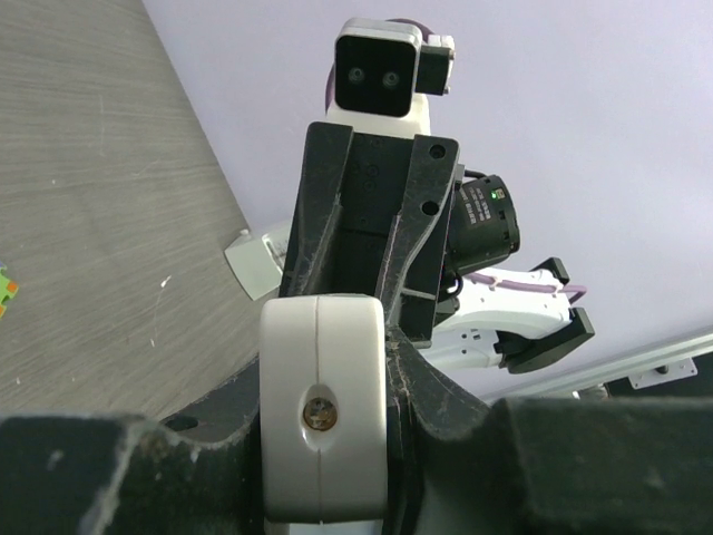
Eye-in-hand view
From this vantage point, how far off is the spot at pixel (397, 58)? 238 millimetres
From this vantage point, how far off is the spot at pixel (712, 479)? 32 millimetres
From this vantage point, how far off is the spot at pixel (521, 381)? 867 millimetres
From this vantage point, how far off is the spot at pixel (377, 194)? 240 millimetres
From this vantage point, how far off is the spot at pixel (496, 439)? 41 millimetres
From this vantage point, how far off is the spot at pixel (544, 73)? 749 millimetres
